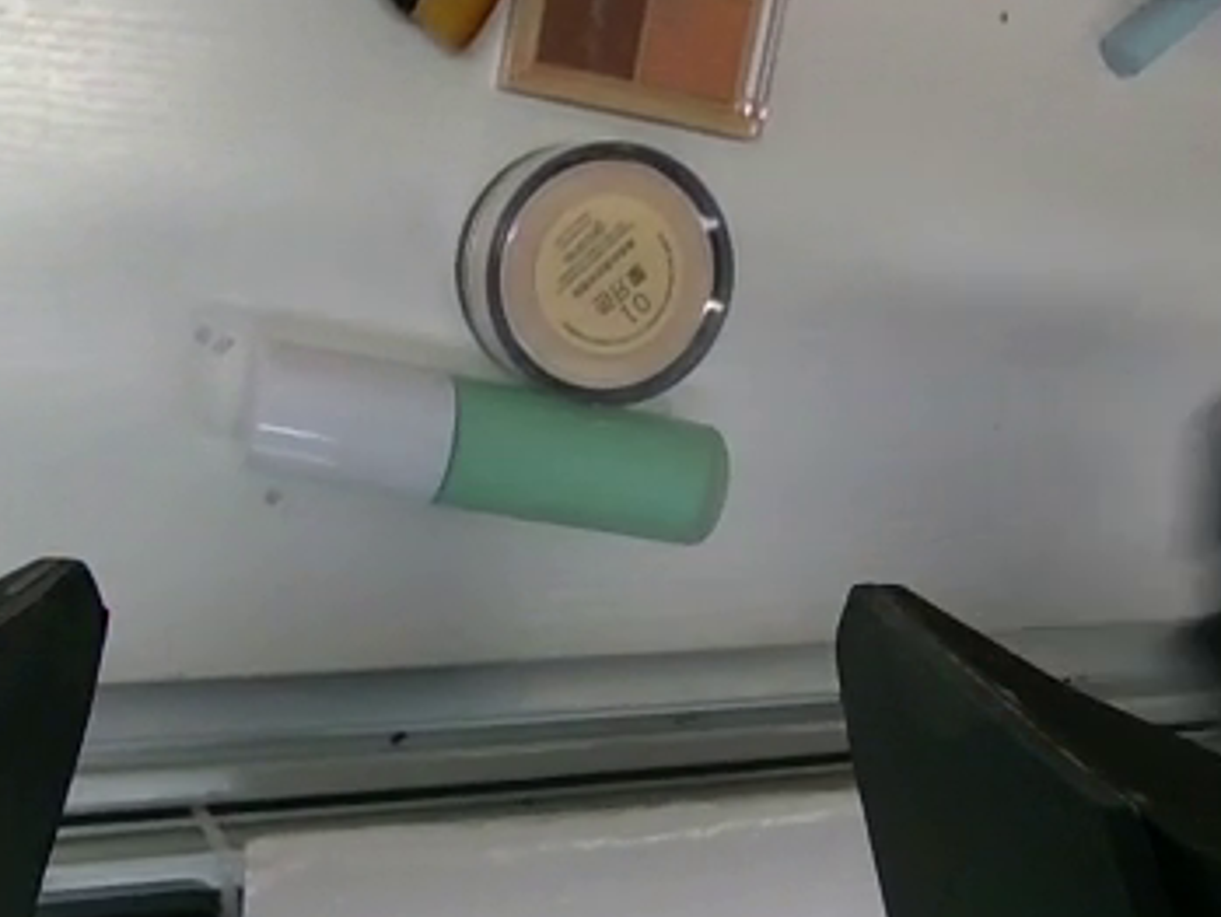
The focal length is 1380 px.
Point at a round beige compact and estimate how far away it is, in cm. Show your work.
Location: (600, 253)
Opposite edges: (460, 274), (732, 274)
Size in the image = 732 - 460 = 272 px
Physical size ≈ 6.5 cm
Depth = focal length * physical size / size in the image = 1380 * 6.5 / 272 = 33.0 cm
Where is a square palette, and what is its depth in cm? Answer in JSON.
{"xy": [645, 12], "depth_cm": 33.0}
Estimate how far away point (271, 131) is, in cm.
31.5
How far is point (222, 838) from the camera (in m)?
0.349
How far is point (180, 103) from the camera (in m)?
0.308
